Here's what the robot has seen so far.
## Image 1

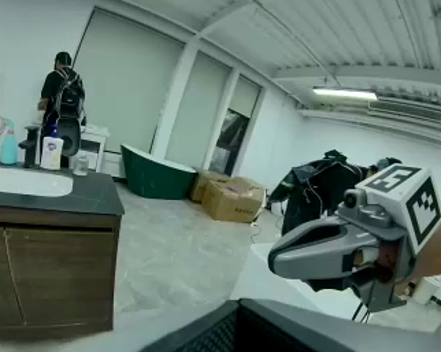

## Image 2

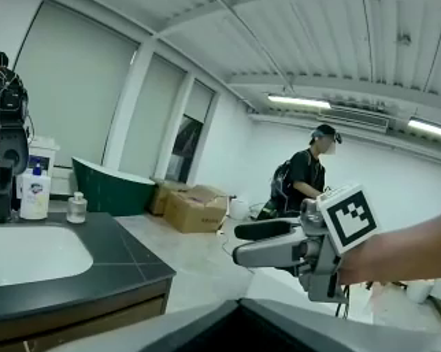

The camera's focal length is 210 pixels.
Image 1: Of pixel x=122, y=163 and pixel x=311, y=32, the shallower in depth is pixel x=311, y=32.
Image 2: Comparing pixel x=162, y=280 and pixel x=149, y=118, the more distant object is pixel x=149, y=118.
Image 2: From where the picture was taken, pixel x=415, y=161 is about 3.07 m away.
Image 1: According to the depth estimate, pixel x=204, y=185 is 3.51 m from the camera.
